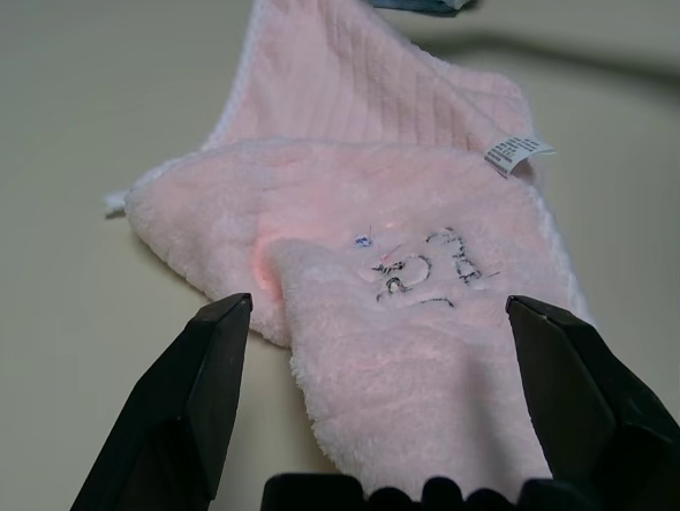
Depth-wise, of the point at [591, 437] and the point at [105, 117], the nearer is the point at [591, 437].
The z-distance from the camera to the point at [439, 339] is 14 centimetres.
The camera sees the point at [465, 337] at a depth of 15 centimetres.
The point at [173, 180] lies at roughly 21 centimetres from the camera.
